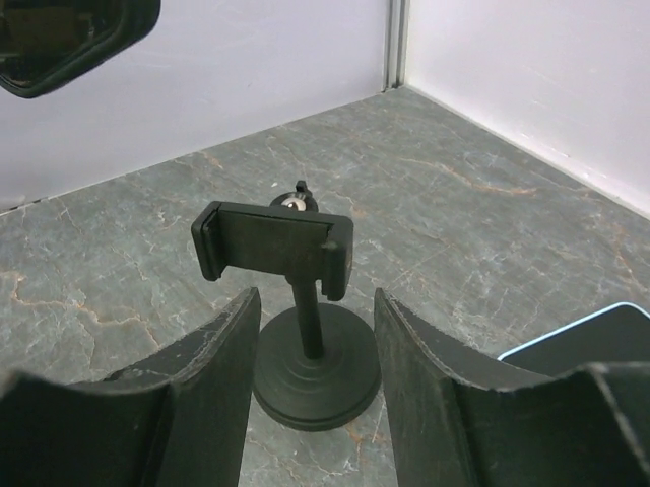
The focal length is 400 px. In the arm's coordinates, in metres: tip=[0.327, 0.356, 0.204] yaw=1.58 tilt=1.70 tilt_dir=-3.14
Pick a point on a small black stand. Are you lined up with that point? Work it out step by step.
Small black stand: at (317, 379)
Spot straight below the gripper: (329, 474)
Offset right in the picture ≈ -0.007 m
Offset up in the picture ≈ 0.063 m
Picture right, in the arm's axes = (cos(yaw), sin(yaw)) = (cos(1.58), sin(1.58)) = (-0.009, 1.000)
Picture up, in the arm's axes = (-sin(yaw), cos(yaw)) = (-1.000, -0.009)
Move = offset right × picture right + offset up × picture up = -0.007 × (-0.009, 1.000) + 0.063 × (-1.000, -0.009) = (-0.063, -0.008) m
Goal = tip + move = (0.327, 0.356) + (-0.063, -0.008) = (0.264, 0.348) m
Distance to move = √((-0.063)² + (-0.008)²) = 0.064 m
Lined up (within 0.02 m)? 0.064 ≥ 0.02, so no
